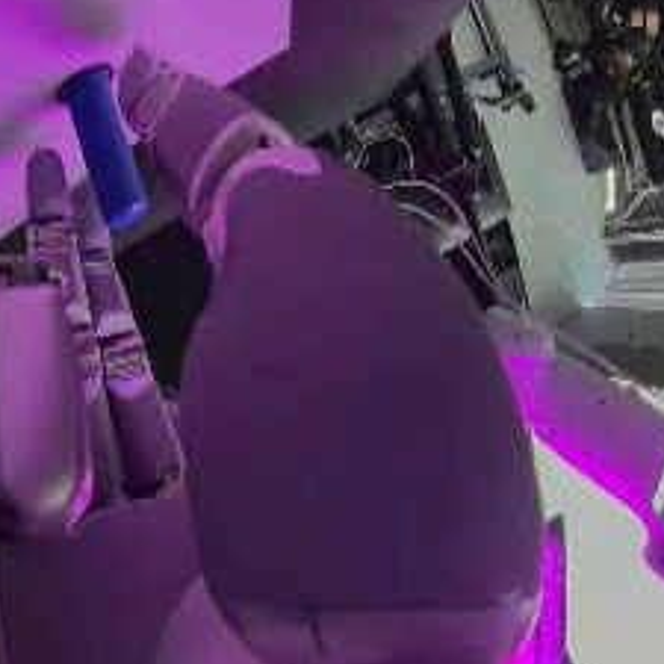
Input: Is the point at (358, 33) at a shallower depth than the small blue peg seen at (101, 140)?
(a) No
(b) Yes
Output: (a) No
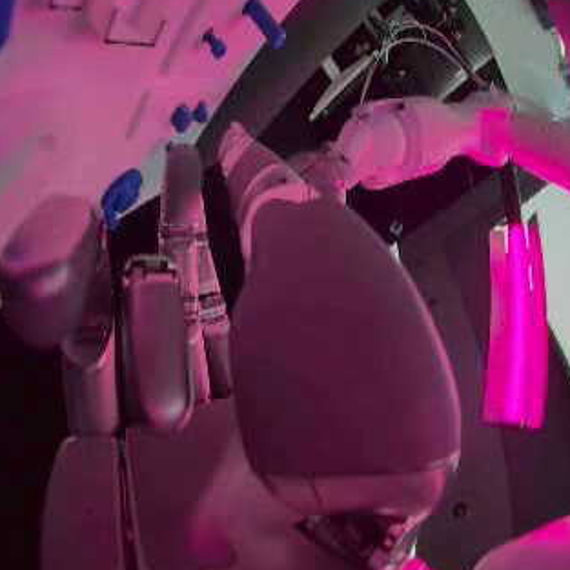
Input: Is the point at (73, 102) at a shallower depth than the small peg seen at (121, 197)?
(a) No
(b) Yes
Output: (b) Yes
